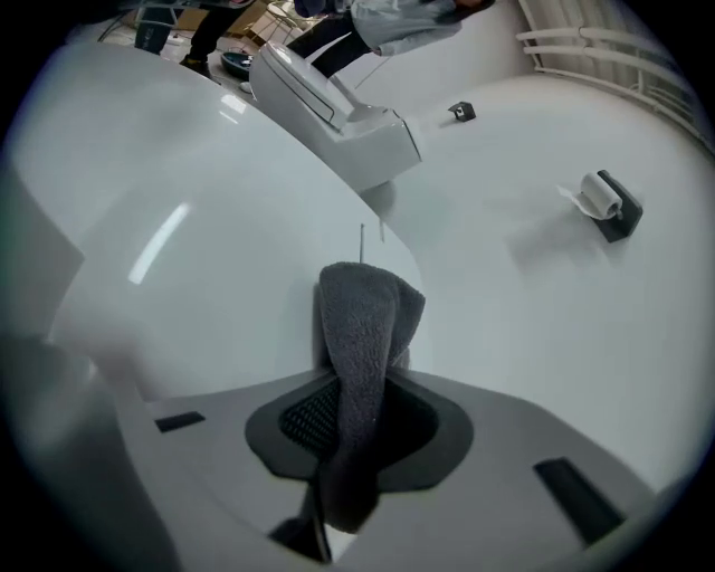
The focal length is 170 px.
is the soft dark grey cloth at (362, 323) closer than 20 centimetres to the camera yes
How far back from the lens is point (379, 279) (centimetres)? 11.2 centimetres
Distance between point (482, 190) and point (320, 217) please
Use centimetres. 61.8 centimetres
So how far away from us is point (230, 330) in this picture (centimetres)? 6.9 centimetres
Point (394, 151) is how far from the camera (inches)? 18.8 inches
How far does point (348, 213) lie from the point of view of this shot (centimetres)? 18.4 centimetres
